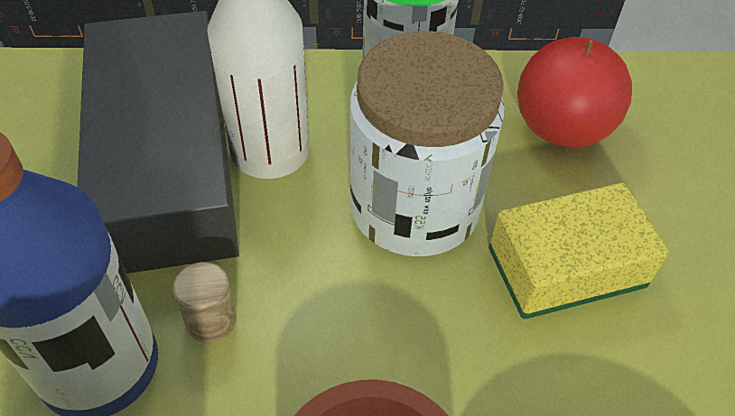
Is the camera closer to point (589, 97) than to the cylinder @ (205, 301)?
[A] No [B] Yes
[A]

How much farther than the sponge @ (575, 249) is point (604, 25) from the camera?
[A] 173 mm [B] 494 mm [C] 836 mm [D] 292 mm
[B]

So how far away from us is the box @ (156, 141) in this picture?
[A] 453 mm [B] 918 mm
[A]

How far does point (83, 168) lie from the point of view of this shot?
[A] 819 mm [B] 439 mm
[B]

